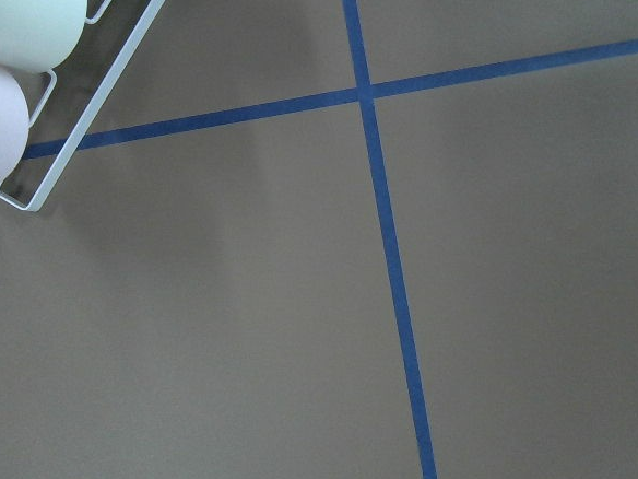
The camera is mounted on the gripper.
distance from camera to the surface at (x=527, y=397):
360 mm
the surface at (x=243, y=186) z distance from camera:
364 mm
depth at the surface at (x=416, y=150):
363 mm
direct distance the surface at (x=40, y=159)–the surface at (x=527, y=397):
386 mm
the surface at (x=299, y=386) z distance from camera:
361 mm
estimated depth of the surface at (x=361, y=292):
362 mm
